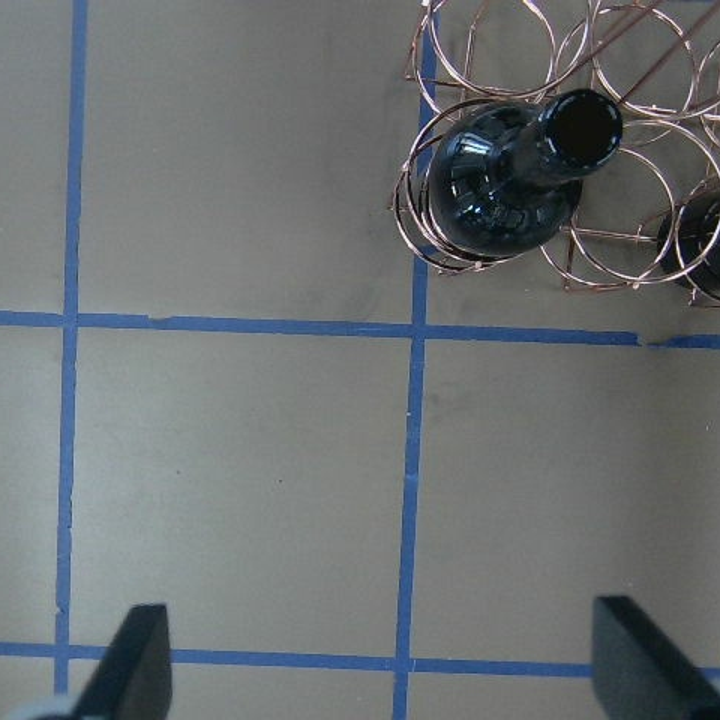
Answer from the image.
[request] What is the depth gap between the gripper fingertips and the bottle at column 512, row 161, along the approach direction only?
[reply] 135mm
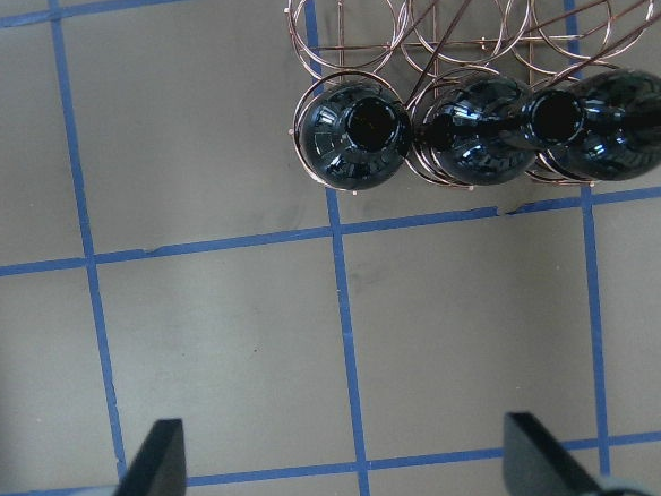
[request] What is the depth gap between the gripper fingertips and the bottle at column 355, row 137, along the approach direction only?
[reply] 99mm
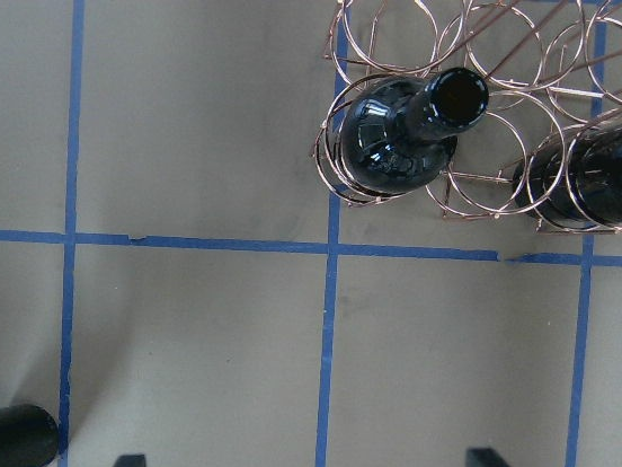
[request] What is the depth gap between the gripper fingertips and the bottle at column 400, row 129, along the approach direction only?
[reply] 144mm
